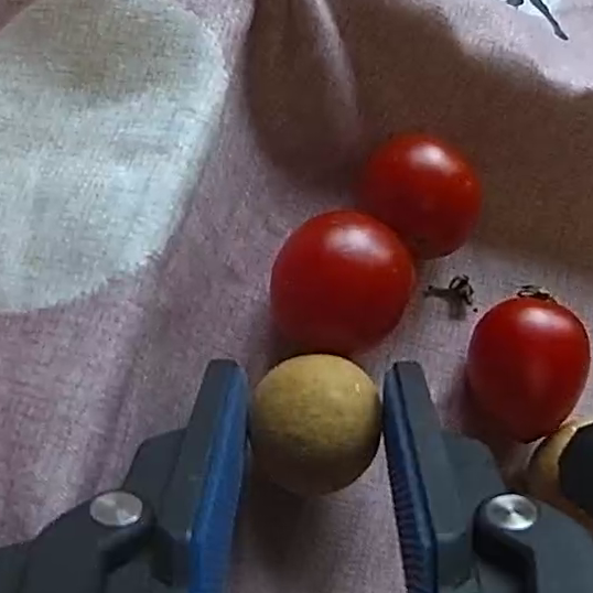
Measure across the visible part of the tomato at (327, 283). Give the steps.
Physical size ≈ 2.9 cm
Opposite edges: (270, 283), (418, 283)
Size in pixels = 418 − 270 = 148 px
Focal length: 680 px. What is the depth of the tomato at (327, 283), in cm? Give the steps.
Distance = focal length × physical size ÷ size in pixels = 680 × 2.9 ÷ 148 = 13.3 cm
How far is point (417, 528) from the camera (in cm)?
7.7
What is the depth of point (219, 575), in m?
0.078
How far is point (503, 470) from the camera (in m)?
0.140
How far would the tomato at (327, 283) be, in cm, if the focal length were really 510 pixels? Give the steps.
Distance = focal length × physical size ÷ size in pixels = 510 × 2.9 ÷ 148 = 10.0 cm
